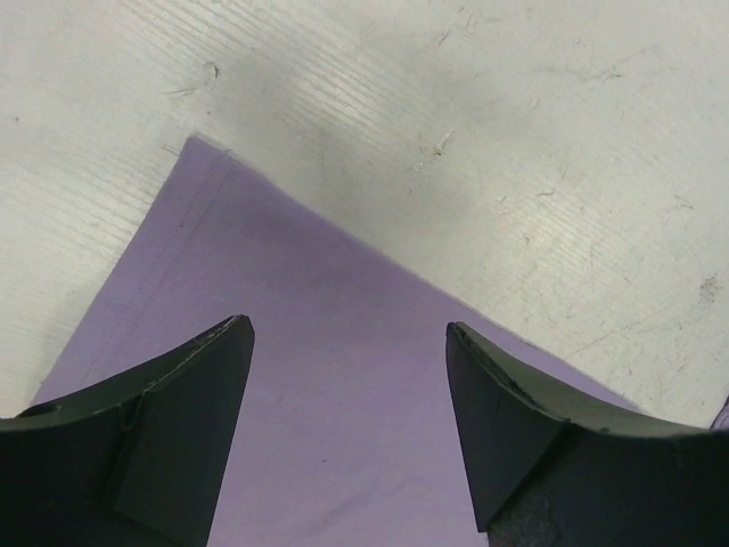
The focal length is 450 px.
How far is the lavender cloth located at (345, 455) displaced sideways from the gripper fingers? From here, 0.5 centimeters left.
